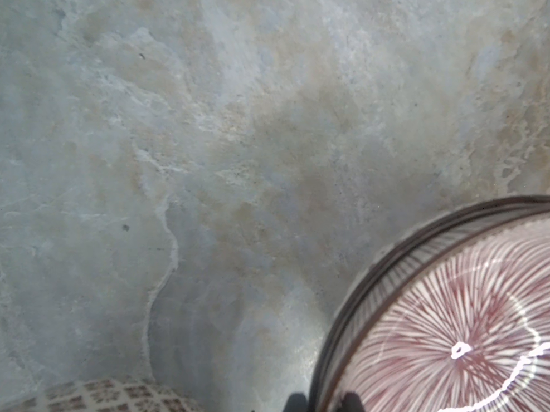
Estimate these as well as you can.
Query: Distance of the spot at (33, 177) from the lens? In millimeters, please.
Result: It's 157 millimeters away.
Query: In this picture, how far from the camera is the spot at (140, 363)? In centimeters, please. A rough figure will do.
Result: Approximately 16 centimeters.
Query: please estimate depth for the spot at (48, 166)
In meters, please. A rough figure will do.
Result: It's roughly 0.16 meters from the lens.
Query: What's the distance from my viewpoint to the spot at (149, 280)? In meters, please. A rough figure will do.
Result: About 0.16 meters.
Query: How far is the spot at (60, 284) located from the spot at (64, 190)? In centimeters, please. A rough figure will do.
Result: Around 4 centimeters.
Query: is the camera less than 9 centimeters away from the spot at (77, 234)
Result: No
